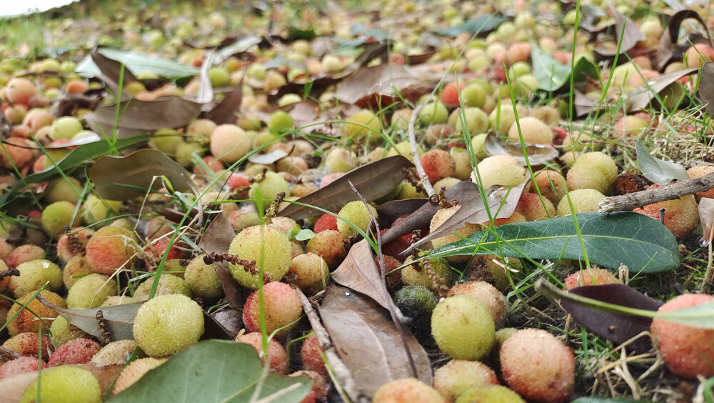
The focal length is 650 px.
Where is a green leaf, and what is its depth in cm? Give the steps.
Location: (564, 241)
Endpoints: (433, 250), (675, 241)
Size in the image = sqrt((675 - 433)**2 + (250 - 241)**2) = 242 px
Actual size ~ 9.3 cm
Distance = focal length * actual size / size in the image = 650 * 9.3 / 242 = 25.0 cm
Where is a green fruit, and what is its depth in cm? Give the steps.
Location: (168, 324)
Endpoints: (134, 338), (202, 311)
Size in the image = sqrt((202 - 134)**2 + (338 - 311)**2) = 73 px
Actual size ~ 2.6 cm
Distance = focal length * actual size / size in the image = 650 * 2.6 / 73 = 23.2 cm
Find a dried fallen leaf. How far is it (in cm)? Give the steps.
Location: (342, 191)
Endpoints: (280, 215), (410, 162)
Size in the image = sqrt((410 - 280)**2 + (215 - 162)**2) = 140 px
Actual size ~ 6.8 cm
Distance = focal length * actual size / size in the image = 650 * 6.8 / 140 = 31.6 cm
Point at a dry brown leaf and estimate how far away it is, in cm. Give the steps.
Location: (369, 340)
Endpoints: (325, 297), (429, 384)
Size in the image = sqrt((429 - 325)**2 + (384 - 297)**2) = 136 px
Actual size ~ 4.8 cm
Distance = focal length * actual size / size in the image = 650 * 4.8 / 136 = 22.9 cm
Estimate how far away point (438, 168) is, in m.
0.324
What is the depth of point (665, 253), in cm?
23.8
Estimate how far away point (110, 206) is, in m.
0.356
